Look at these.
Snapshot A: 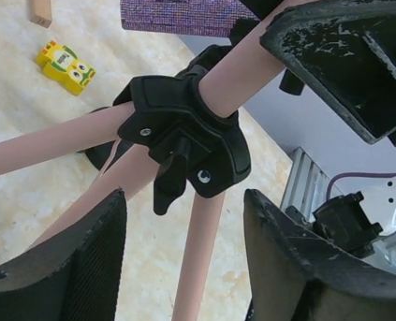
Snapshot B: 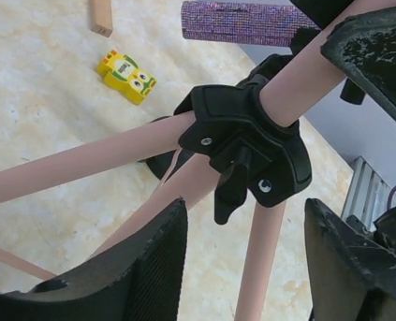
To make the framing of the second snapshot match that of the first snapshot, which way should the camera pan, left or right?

Right.

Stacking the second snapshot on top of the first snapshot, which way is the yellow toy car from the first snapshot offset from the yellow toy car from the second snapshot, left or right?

Left.

